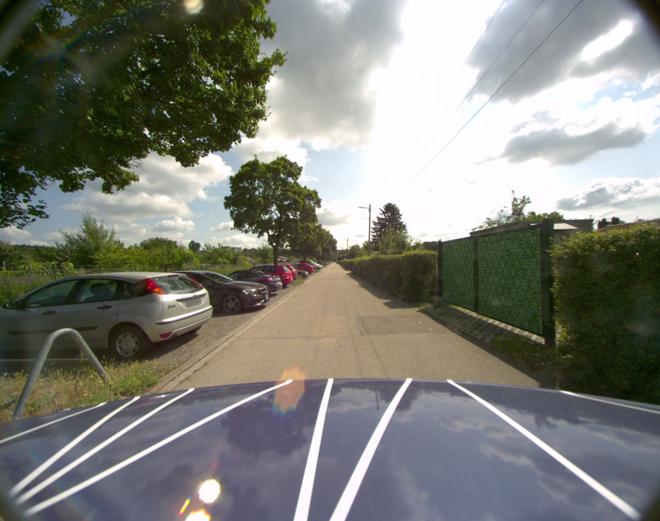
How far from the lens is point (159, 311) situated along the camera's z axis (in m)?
3.86

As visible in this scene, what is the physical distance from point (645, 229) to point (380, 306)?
11.0 metres

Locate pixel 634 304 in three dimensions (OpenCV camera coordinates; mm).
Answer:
(2706, 368, 2068)

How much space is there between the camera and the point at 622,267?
2.15m

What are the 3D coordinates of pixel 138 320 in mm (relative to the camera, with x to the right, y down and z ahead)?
(-3122, 924, 3746)

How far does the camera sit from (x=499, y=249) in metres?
5.06

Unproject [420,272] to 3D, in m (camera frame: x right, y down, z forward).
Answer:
(3.18, 0.32, 8.26)

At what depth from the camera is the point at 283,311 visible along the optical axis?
8038 mm

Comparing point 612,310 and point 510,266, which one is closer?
point 612,310

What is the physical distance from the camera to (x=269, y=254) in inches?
1759

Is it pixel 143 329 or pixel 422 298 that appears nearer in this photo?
pixel 143 329

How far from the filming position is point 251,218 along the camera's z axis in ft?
53.4

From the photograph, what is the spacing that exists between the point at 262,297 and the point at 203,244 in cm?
2644

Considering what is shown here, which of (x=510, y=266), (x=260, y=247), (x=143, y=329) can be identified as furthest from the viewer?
(x=260, y=247)

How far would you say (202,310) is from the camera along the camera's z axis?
4.84 meters

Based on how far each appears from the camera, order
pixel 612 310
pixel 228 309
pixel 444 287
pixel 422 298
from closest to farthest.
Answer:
pixel 612 310
pixel 228 309
pixel 444 287
pixel 422 298

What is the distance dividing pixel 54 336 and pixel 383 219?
62.4 meters

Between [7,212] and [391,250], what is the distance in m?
13.5

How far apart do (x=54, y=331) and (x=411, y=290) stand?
8.75 metres

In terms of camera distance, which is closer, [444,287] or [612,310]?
[612,310]

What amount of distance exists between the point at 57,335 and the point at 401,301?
28.7ft

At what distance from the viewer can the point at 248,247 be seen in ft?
138

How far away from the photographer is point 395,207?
2420 inches
